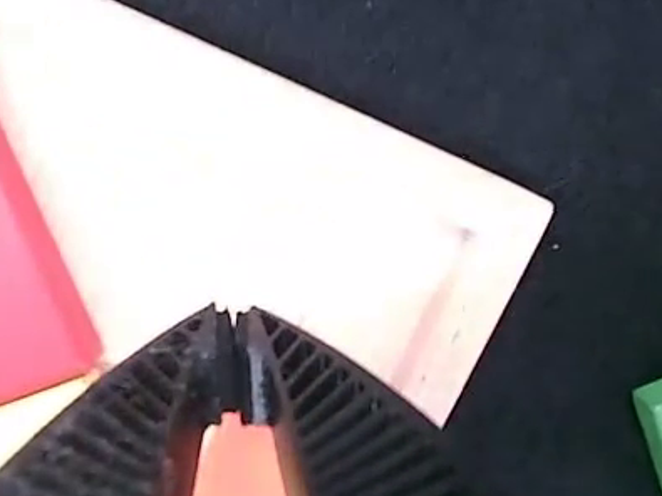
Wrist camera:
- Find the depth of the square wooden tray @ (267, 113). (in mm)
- I'd estimate 131 mm.
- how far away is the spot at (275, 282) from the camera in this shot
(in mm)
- It's about 138 mm away.
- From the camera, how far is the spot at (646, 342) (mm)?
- The spot at (646, 342) sits about 147 mm away.
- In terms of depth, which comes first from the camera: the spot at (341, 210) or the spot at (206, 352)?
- Pretty sure it's the spot at (206, 352).
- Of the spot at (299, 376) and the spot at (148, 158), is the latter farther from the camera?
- Yes
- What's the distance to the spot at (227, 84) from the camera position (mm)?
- Depth: 129 mm.
